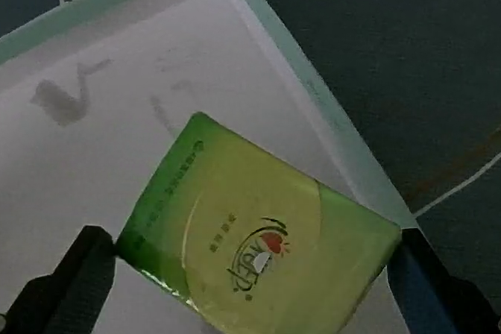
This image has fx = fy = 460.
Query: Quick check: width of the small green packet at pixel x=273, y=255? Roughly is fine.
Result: about 4cm
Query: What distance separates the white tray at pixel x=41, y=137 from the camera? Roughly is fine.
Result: about 22cm
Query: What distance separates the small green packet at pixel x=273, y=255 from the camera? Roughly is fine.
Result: about 11cm
